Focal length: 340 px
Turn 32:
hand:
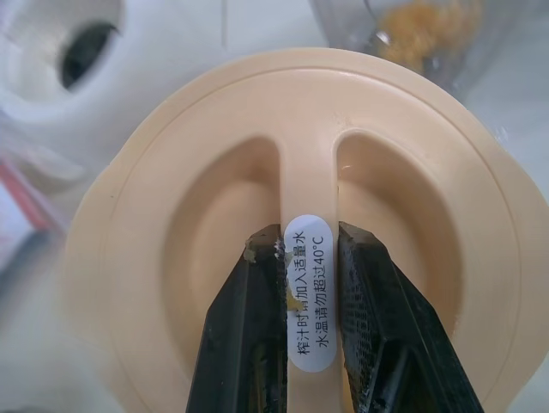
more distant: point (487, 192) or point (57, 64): point (57, 64)
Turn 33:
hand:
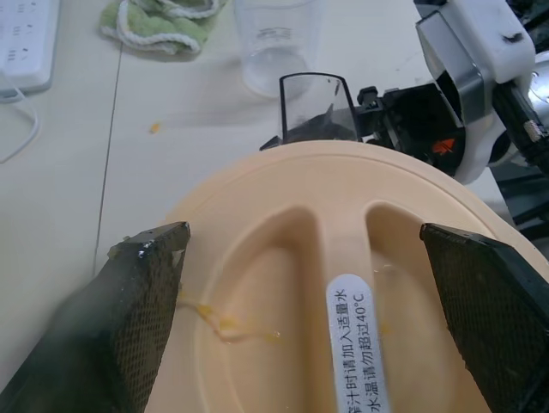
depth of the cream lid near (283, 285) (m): 0.110
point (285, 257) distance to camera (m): 0.114
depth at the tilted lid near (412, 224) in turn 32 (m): 0.111
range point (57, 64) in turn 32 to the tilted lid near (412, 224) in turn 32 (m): 0.226
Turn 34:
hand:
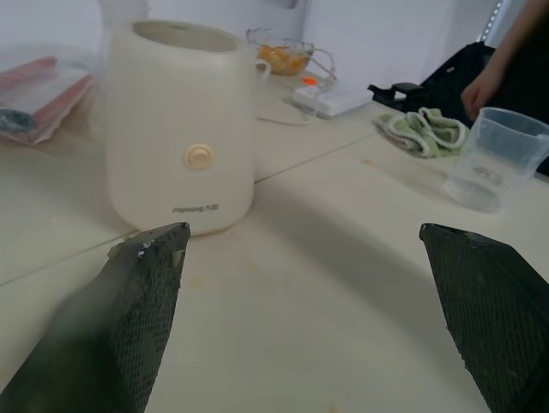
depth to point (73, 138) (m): 0.412
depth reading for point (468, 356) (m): 0.077
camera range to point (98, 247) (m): 0.285
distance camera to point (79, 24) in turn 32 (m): 0.205
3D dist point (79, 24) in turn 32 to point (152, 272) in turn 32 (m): 0.186
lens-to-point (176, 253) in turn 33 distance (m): 0.090
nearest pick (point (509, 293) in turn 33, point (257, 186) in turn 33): point (509, 293) in turn 33
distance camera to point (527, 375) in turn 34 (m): 0.060
